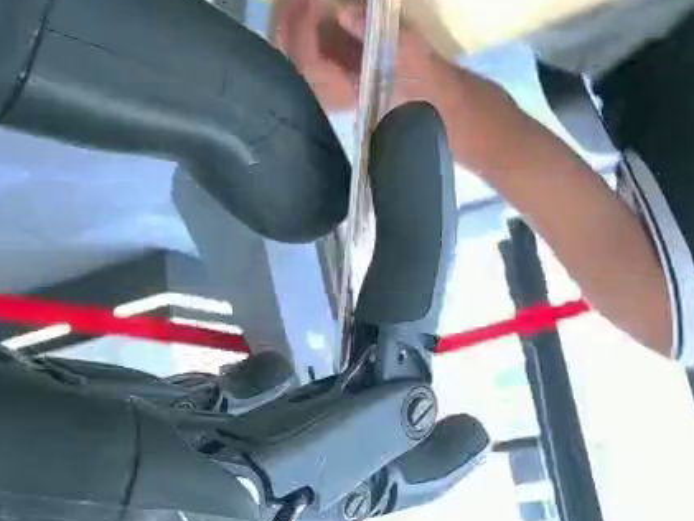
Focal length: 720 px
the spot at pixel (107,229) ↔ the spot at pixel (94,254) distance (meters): 0.33
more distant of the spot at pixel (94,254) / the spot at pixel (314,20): spot at pixel (94,254)
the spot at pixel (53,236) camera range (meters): 3.19
